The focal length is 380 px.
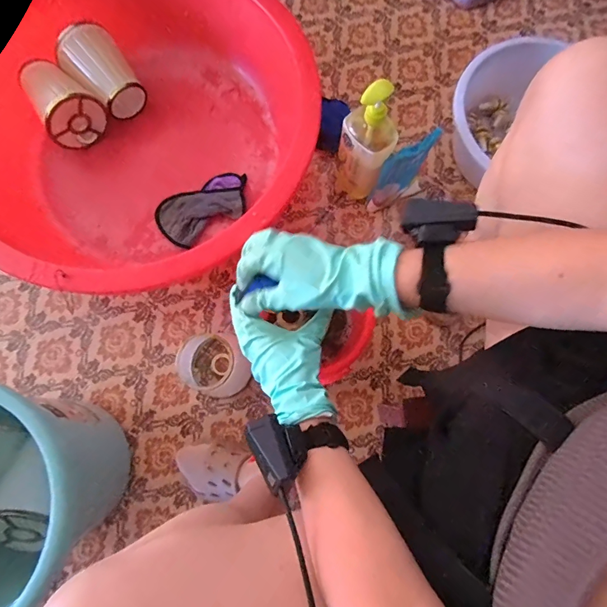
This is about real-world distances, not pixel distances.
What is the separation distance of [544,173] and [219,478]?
0.650m

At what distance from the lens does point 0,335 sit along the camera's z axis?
78.1cm

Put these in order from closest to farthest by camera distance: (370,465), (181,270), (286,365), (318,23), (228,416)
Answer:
(286,365) → (370,465) → (181,270) → (228,416) → (318,23)

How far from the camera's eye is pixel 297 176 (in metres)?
0.637

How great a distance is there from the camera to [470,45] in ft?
3.162

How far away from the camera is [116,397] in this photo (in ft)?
2.463

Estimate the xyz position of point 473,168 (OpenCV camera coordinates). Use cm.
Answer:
(38.9, -30.8, 86.6)

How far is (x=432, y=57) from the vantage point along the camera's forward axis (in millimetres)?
951

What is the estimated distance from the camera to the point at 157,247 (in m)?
0.810

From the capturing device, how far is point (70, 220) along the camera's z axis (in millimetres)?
821

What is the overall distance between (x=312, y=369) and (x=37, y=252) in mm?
676

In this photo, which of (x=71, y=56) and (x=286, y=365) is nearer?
(x=286, y=365)

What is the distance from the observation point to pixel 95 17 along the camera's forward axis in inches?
34.40

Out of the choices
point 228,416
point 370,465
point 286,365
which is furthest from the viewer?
point 228,416

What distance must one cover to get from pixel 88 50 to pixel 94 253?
0.419m

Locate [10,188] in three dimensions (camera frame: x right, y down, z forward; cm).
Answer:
(-69.7, -27.3, 90.0)

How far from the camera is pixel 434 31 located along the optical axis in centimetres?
96.9

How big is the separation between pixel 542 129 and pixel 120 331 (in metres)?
0.773

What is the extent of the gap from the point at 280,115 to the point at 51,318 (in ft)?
2.138

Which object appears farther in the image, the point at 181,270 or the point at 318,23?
the point at 318,23

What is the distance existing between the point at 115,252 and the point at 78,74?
15.10 inches

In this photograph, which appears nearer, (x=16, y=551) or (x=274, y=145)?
(x=16, y=551)

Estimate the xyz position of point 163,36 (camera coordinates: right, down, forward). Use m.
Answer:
(-0.329, -0.630, 0.891)
